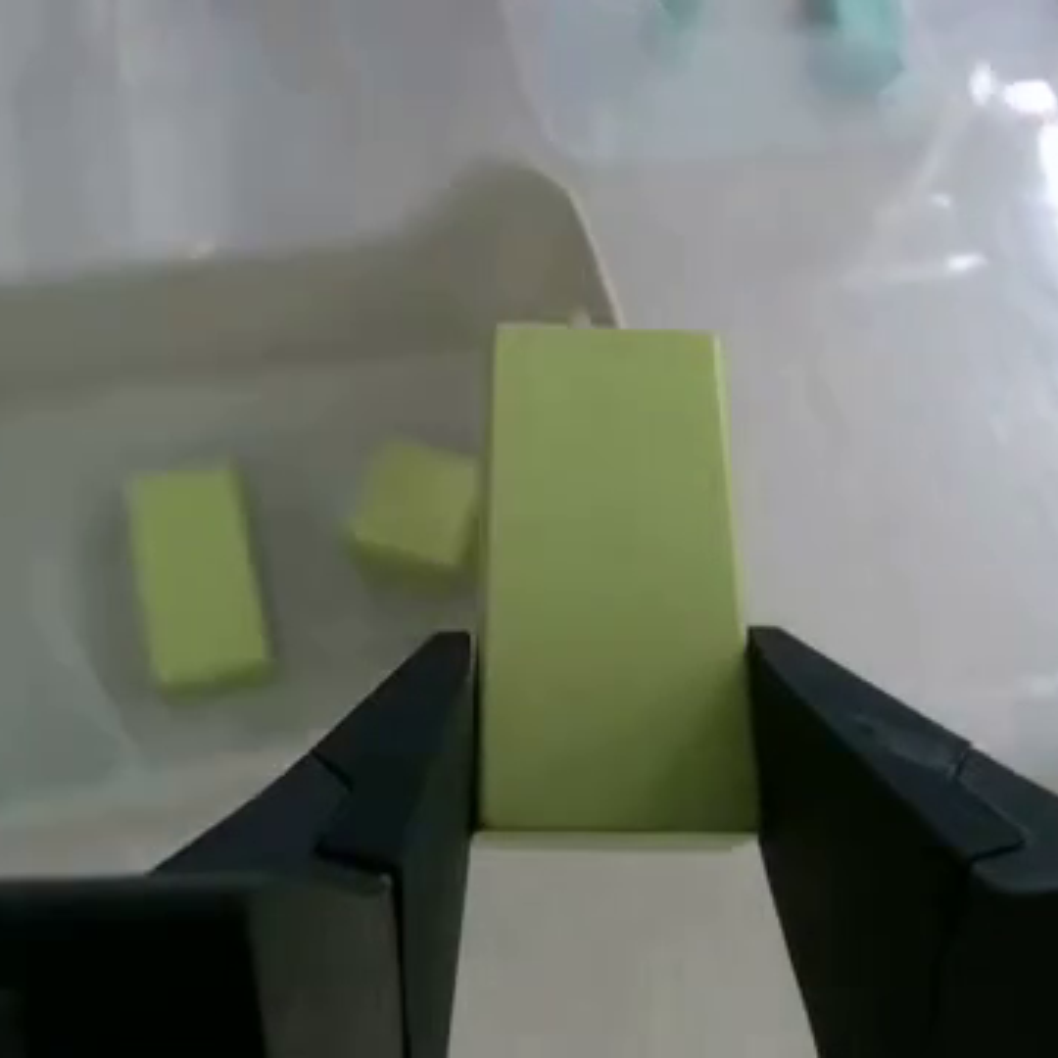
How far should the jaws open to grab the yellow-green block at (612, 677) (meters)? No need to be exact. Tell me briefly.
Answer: Approximately 0.03 m.
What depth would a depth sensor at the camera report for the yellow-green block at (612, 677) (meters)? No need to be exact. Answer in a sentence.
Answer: That's 0.10 m.
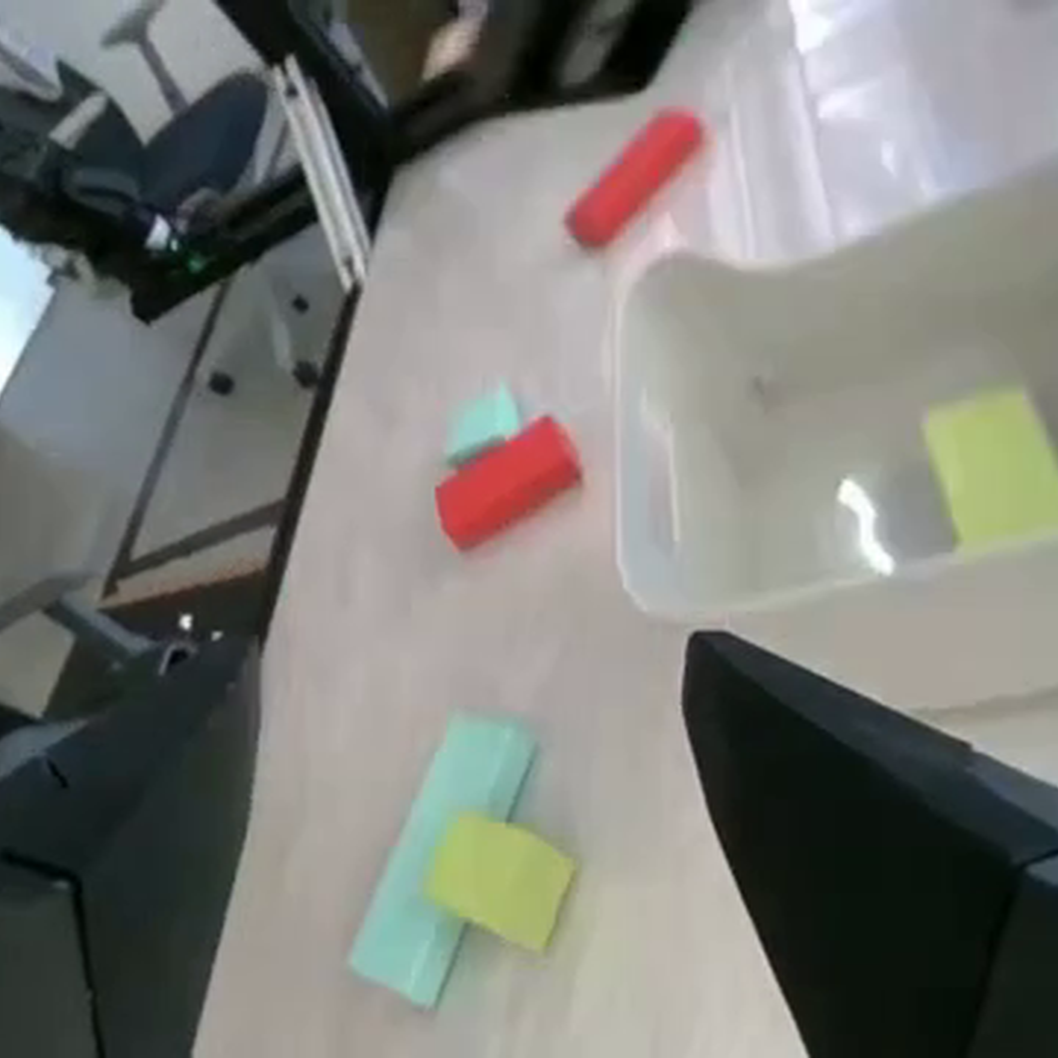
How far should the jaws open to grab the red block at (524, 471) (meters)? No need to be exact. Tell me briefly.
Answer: Approximately 0.03 m.
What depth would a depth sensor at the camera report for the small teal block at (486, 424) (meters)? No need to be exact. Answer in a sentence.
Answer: That's 0.42 m.
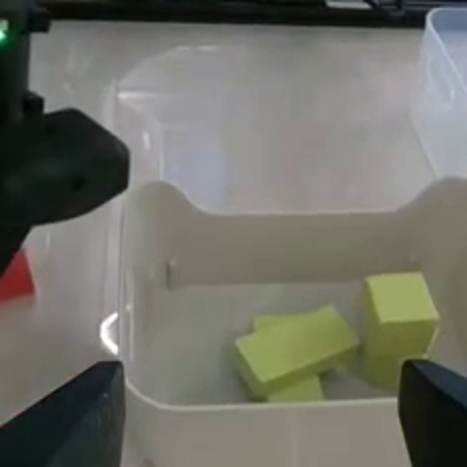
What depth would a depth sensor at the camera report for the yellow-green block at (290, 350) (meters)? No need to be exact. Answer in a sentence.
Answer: That's 0.33 m.
